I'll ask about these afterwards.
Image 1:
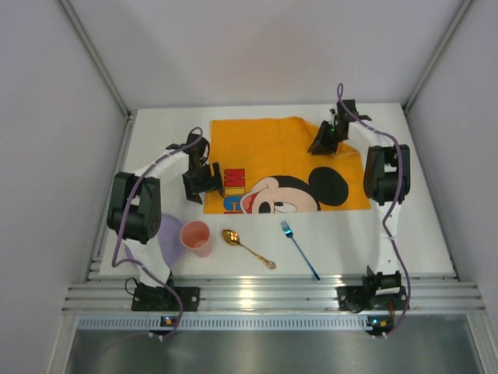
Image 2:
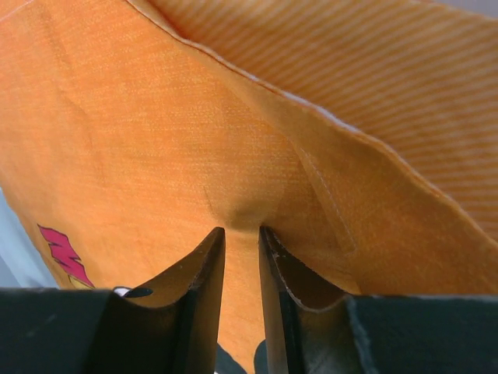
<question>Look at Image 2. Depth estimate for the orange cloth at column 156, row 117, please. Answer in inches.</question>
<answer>About 6.4 in.</answer>
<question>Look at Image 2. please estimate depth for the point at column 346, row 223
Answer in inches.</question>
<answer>About 4.7 in.</answer>
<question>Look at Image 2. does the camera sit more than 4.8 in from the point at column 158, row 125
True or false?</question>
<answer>True.</answer>
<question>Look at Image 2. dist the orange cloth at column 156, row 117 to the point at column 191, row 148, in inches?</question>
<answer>About 1.1 in.</answer>
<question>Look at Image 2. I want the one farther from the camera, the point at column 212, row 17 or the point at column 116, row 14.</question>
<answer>The point at column 116, row 14.</answer>
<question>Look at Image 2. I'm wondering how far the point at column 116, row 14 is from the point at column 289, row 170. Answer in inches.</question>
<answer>About 4.4 in.</answer>
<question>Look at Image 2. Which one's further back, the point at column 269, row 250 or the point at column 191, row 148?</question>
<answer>The point at column 191, row 148.</answer>
